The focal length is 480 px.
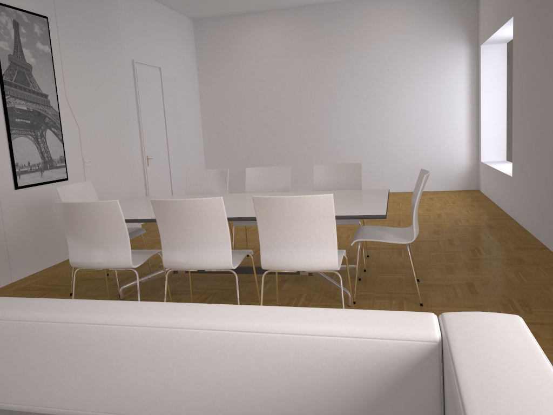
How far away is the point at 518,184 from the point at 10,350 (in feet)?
18.9

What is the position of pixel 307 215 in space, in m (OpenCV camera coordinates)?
(0.18, 0.11, 2.75)

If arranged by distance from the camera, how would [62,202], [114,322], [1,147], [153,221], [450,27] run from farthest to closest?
1. [450,27]
2. [1,147]
3. [153,221]
4. [62,202]
5. [114,322]

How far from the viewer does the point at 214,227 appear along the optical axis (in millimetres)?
2937

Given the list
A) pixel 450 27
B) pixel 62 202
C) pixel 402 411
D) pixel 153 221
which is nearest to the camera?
pixel 402 411

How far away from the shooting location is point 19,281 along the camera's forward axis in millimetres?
4634

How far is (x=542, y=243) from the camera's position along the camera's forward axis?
481cm

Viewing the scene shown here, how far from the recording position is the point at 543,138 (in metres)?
4.70

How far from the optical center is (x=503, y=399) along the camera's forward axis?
2.52 feet

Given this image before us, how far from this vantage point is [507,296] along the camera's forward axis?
3.46m

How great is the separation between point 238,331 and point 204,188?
13.0ft

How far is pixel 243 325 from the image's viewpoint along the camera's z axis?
1.14m

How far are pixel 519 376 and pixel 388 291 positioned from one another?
296 centimetres

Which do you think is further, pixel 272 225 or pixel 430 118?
pixel 430 118

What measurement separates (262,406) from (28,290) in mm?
3925

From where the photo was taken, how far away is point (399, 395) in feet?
3.37

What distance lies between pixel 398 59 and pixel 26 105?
20.3ft

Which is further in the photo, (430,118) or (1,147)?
(430,118)

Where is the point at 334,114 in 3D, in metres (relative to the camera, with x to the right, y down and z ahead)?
(1.08, -1.54, 8.95)

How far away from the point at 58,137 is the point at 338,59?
17.5ft

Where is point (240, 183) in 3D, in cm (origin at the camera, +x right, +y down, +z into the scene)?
(-72, -28, 960)

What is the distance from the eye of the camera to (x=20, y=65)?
4766 millimetres

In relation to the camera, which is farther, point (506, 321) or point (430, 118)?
point (430, 118)
